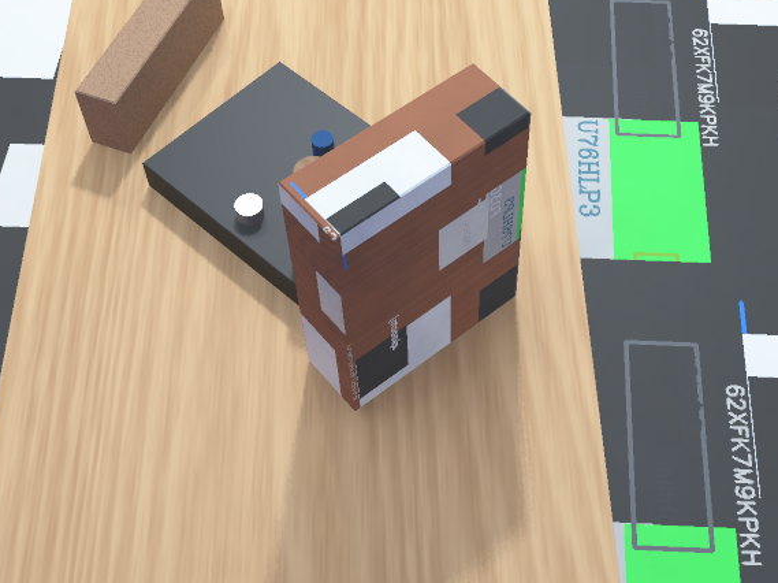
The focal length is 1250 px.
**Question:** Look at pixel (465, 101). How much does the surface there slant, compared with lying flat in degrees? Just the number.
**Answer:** 0

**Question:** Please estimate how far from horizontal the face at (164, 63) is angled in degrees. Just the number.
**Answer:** 90

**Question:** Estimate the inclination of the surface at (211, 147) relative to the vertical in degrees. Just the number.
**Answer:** 90

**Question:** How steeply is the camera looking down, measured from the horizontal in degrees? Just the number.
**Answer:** 56

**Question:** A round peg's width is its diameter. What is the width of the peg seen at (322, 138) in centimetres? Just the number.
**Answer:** 1

